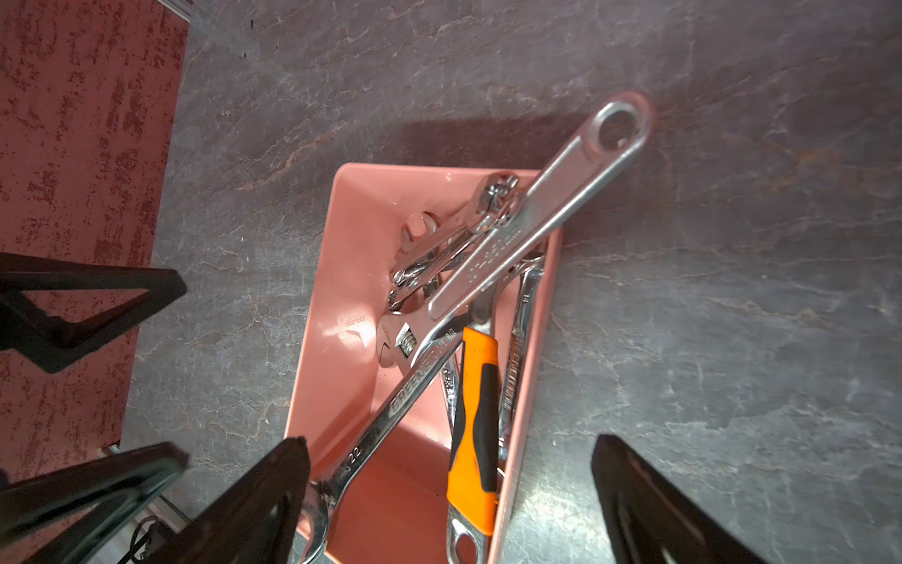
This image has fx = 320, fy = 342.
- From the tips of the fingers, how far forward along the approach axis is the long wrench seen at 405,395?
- 10.2 centimeters
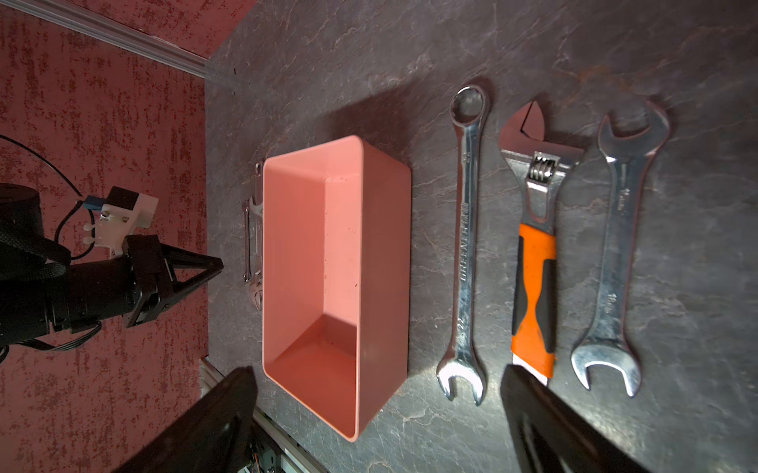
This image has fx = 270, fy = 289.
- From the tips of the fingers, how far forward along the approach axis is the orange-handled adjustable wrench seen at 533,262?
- 10.5 centimeters
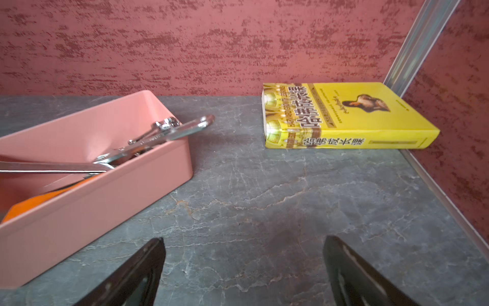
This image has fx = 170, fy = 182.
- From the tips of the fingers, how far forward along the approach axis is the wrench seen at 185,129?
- 11.9 centimeters
